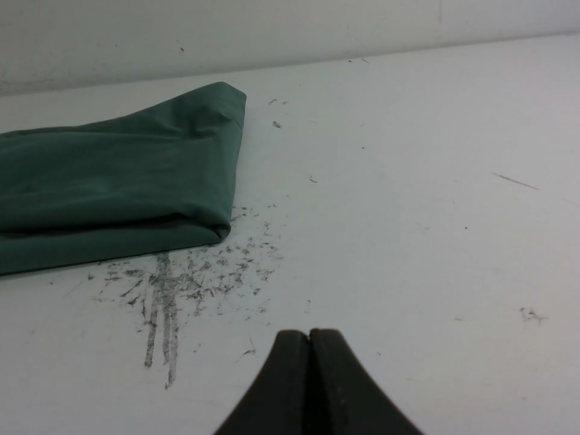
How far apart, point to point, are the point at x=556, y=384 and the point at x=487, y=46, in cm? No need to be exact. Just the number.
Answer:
53
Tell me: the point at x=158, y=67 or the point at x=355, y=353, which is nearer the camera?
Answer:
point at x=355, y=353
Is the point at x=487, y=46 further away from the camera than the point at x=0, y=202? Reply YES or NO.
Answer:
YES
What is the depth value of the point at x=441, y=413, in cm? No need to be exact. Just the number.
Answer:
26
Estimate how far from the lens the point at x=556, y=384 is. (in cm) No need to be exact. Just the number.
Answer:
27
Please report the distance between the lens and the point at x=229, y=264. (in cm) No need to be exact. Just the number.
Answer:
37
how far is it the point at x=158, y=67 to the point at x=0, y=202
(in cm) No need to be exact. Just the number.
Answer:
40
